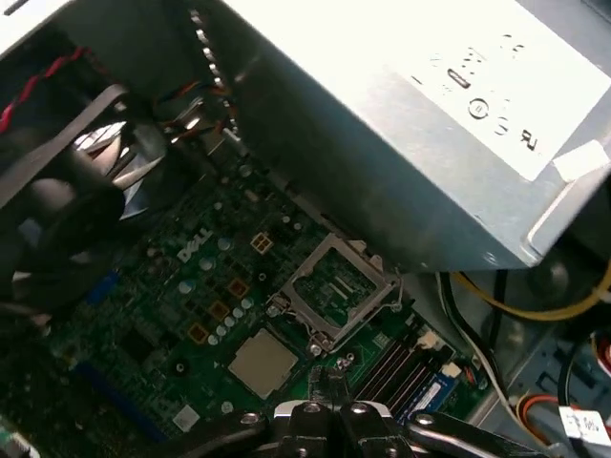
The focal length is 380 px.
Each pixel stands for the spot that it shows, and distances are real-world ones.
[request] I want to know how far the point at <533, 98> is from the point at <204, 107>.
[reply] Straight line: 167mm.
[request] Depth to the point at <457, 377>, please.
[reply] Roughly 238mm.
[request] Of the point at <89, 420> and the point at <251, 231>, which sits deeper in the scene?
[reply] The point at <251, 231>, it's more distant.
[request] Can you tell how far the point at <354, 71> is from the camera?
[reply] Close to 110mm.
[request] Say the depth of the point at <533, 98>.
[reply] It's 111mm away.
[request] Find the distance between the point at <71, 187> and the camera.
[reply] Estimated at 130mm.
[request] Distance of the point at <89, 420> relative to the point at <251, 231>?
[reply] ~134mm
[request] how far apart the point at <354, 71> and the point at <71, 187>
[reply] I'd say 103mm.
